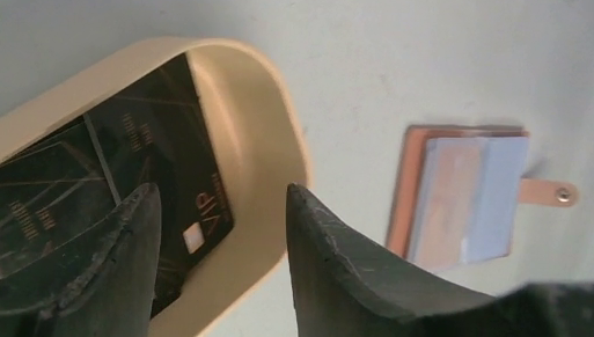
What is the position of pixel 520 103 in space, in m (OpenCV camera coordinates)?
(0.173, -0.052, 0.414)

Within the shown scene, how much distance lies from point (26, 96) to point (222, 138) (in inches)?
3.04

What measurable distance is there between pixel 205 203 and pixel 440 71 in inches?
7.78

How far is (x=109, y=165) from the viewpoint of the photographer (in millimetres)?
166

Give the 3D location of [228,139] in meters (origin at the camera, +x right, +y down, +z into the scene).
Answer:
(-0.029, -0.012, 0.205)

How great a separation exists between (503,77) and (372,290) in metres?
0.351

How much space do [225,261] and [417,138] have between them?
0.171 meters

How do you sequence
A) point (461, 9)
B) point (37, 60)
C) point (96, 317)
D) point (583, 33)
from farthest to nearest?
point (583, 33) → point (461, 9) → point (37, 60) → point (96, 317)

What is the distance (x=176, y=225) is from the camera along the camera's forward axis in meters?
0.190

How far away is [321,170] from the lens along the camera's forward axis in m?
0.276

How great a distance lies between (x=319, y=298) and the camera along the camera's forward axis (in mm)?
95

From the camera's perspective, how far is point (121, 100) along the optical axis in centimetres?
16.4

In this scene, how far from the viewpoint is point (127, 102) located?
0.544 ft

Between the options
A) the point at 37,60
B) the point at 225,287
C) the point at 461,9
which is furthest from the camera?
the point at 461,9

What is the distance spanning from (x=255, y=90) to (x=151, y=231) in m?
0.083

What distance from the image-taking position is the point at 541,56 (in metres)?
0.419

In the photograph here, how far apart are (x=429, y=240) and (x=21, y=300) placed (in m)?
0.311

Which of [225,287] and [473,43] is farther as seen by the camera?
[473,43]

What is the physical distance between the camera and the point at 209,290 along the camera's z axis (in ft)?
0.637

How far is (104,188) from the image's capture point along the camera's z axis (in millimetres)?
167

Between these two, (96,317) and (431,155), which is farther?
(431,155)

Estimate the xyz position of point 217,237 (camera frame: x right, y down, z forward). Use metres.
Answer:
(-0.034, 0.029, 0.207)

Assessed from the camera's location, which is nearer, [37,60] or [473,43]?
[37,60]
